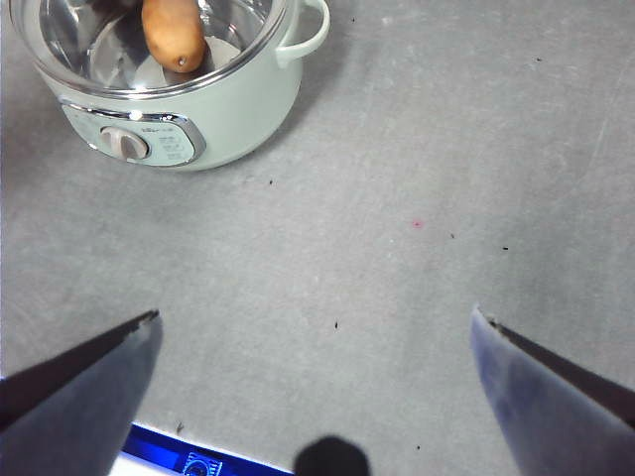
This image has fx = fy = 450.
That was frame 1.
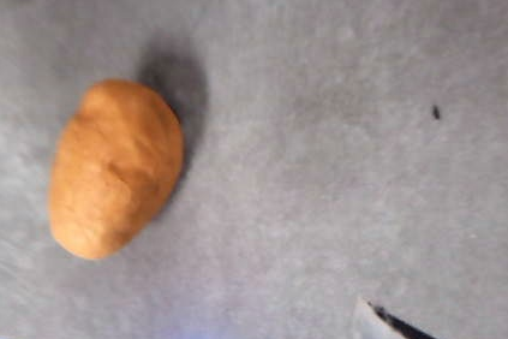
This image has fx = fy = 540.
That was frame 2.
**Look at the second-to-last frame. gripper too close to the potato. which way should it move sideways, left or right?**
Right

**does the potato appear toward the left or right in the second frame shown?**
Left

